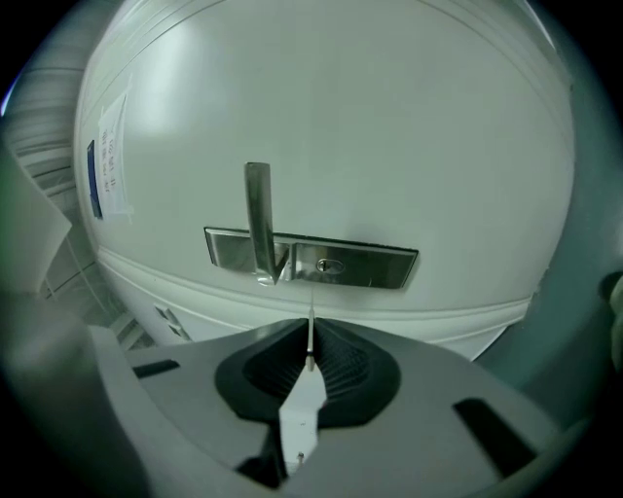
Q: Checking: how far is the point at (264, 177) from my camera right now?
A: 12.0 centimetres
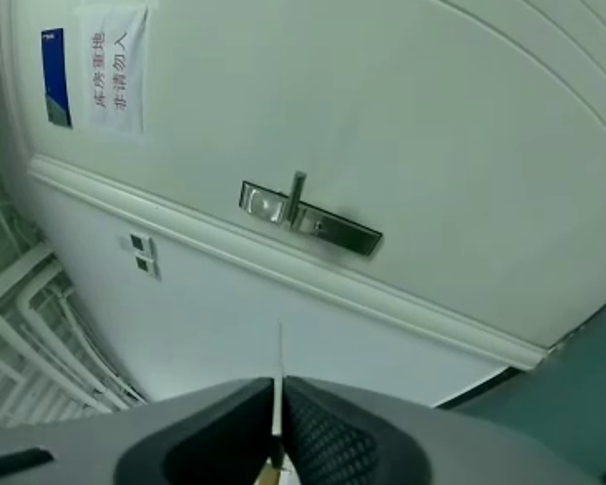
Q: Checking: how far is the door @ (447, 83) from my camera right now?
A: 35.3 centimetres
